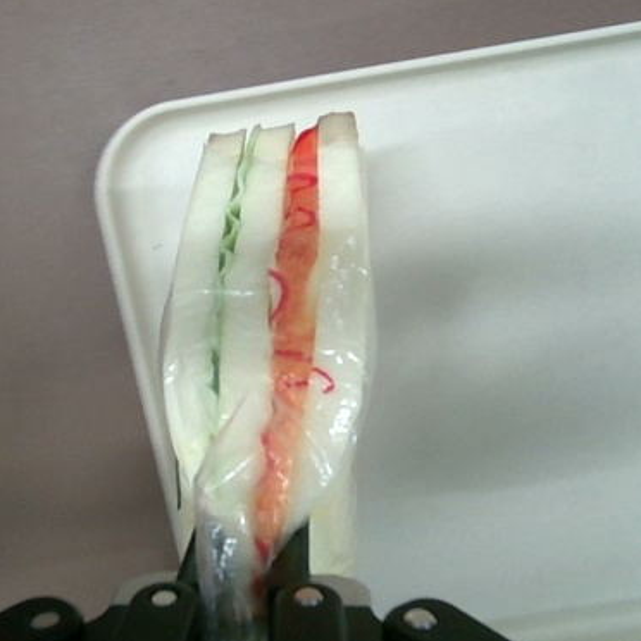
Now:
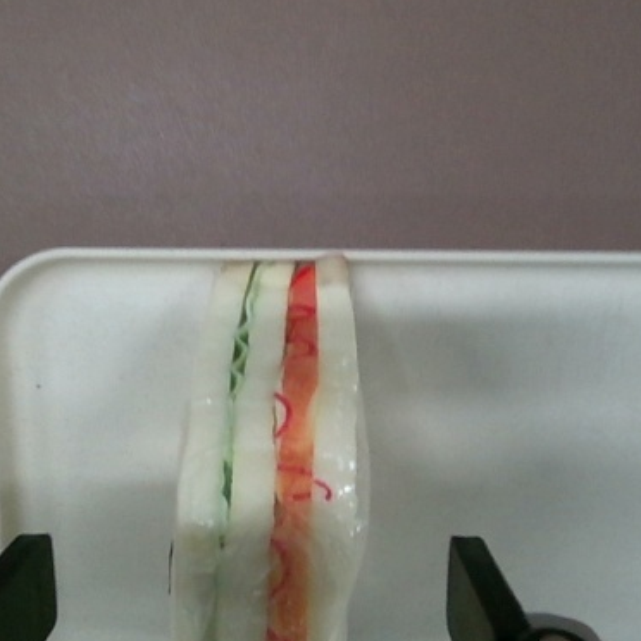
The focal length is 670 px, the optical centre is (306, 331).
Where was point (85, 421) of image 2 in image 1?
hidden
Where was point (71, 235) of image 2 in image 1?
[163, 93]
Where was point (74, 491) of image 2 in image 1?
hidden
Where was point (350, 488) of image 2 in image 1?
moved
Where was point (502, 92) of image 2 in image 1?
out of view
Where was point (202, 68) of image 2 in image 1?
out of view
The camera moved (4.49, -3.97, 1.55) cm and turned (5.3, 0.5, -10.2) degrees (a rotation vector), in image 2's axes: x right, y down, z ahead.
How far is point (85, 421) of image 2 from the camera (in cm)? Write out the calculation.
Match in image 1: hidden, so can't triangulate
Depth ≈ 25.3 cm
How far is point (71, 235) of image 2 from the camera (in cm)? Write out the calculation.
Match in image 1: (163, 93)
Lens distortion: small
With the camera's turn undone = (163, 93) rotated by (-5.3, -0.5, 10.2) degrees = (199, 139)
Shift in x = 199 - 71 = 128 px
Pixels from centre = 199 - 306 = -107 px
Depth = (focal length * move right - pixels from centre * move ahead) / shift = (670 * 4.49 - (-107) * 1.55) / 128 = (3008.3 - (-165.85)) / 128 = 3174.15 / 128 = 24.8 cm
